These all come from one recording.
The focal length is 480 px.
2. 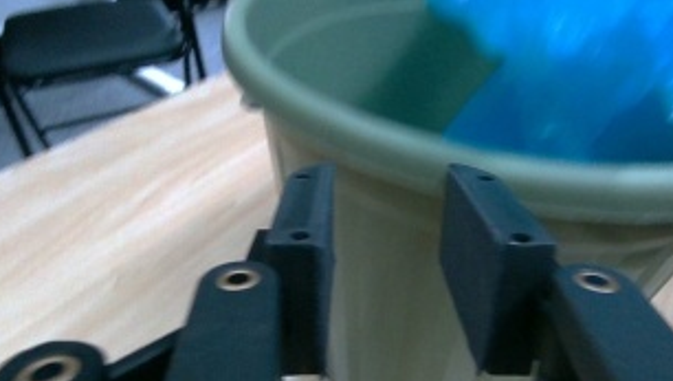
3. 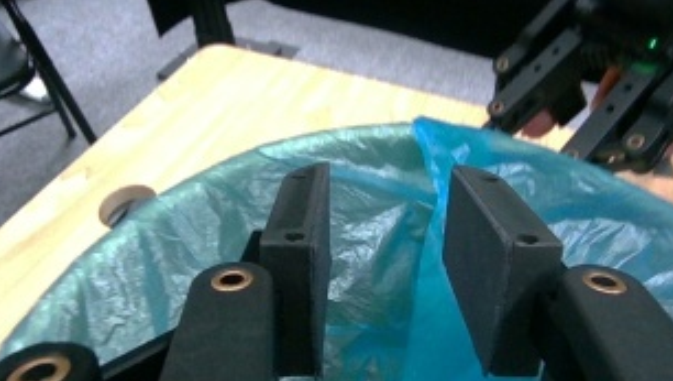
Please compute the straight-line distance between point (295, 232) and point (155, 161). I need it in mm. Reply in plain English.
Roughly 409 mm.

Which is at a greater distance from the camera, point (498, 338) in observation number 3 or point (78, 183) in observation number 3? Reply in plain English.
It's point (78, 183) in observation number 3.

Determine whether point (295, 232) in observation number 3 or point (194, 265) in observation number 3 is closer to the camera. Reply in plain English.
Point (295, 232) in observation number 3 is nearer the lens.

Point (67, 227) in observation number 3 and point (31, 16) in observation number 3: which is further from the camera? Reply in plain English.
That would be point (31, 16) in observation number 3.

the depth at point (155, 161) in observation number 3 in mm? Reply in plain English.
It's 451 mm away.

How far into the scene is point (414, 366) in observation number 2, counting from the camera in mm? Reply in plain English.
About 182 mm from the camera.

